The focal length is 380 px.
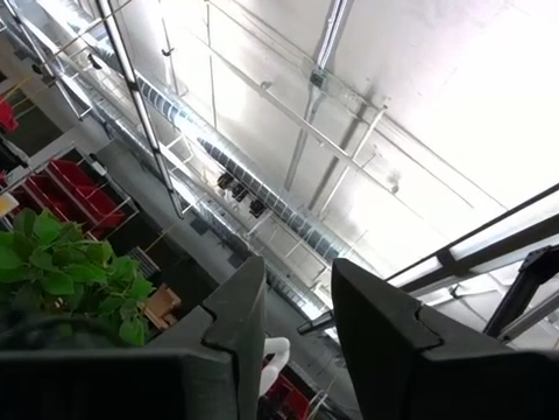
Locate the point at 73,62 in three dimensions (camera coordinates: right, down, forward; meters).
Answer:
(-2.783, -1.993, 4.983)

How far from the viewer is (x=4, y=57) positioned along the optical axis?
5.17 meters

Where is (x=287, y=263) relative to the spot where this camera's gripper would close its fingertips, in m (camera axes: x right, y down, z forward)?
(0.090, 0.704, 5.047)

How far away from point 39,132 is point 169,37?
267.9 centimetres

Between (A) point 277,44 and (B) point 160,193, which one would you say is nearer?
(A) point 277,44

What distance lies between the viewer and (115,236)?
5.05 meters

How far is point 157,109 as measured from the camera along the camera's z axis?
14.886 ft

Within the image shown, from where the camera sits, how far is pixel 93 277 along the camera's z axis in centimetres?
41.8

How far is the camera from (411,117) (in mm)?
2523

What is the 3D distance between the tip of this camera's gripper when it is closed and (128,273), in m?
0.44

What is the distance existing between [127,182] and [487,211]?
4524 millimetres

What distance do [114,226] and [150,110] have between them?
5.410ft

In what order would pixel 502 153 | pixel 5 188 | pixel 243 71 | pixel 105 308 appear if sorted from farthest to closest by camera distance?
pixel 243 71 > pixel 5 188 > pixel 502 153 > pixel 105 308

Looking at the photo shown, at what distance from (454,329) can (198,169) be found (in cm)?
531.0

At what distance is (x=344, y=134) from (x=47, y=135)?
167.19 inches

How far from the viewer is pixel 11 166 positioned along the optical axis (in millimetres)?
2714

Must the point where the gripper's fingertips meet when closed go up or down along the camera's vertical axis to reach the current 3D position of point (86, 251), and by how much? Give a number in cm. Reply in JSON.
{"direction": "down", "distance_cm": 3.0}

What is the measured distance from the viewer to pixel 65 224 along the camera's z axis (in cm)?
44.2

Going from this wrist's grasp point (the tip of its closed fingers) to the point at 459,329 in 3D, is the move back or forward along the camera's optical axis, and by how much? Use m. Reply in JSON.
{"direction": "back", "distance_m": 0.043}

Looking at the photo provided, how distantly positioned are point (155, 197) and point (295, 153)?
2566 millimetres

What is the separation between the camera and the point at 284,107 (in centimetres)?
315.2

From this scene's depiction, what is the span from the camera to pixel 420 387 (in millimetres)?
61

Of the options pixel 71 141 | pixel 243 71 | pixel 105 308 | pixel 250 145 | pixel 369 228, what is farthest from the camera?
pixel 71 141

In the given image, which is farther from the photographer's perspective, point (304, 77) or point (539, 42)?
point (304, 77)

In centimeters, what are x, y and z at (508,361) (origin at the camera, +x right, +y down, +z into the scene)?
(2.6, 1.7, 4.3)

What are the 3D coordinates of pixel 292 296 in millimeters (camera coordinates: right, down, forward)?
(182, 1224, 5316)

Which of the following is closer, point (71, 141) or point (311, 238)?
point (311, 238)
